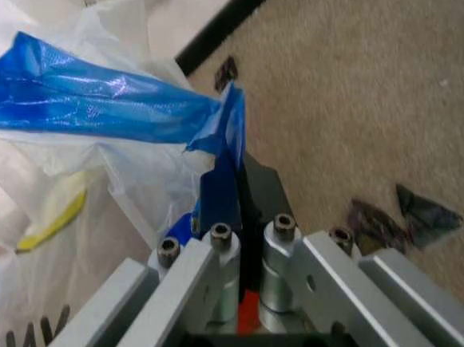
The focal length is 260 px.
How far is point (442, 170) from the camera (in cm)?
30.5
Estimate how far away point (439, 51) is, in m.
0.338
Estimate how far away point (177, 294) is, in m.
0.066
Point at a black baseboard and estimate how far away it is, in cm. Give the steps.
Pixel: (227, 15)
Opposite edges: (225, 5), (241, 22)
Size in pixels = √((241 - 225)² + (22 - 5)²) = 23 px
Physical size ≈ 4.6 cm
Distance = focal length × physical size / size in pixels = 260 × 4.6 / 23 = 52.0 cm
